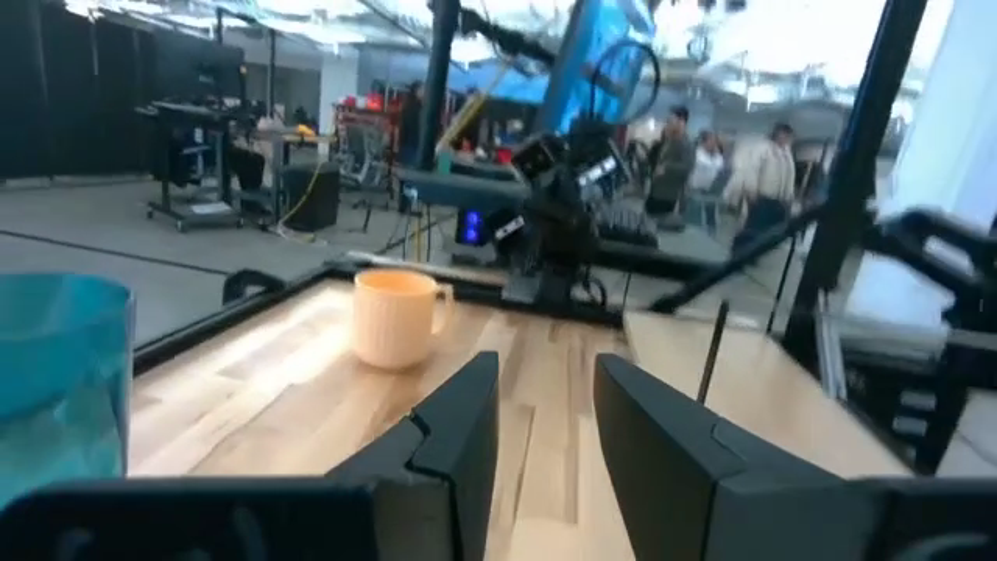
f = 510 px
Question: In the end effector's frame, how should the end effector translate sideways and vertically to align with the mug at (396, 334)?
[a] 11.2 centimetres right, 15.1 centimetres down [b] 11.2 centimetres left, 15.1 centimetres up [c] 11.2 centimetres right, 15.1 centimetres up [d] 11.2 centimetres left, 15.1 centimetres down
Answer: d

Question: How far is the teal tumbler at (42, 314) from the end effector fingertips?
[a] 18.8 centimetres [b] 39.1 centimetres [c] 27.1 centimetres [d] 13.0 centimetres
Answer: c

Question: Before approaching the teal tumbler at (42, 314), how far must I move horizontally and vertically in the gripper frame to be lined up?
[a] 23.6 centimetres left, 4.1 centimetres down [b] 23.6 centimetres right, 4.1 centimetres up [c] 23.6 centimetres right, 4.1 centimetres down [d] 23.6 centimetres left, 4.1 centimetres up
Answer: a

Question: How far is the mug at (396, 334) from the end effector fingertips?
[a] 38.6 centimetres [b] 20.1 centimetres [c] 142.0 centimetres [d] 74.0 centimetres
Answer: a

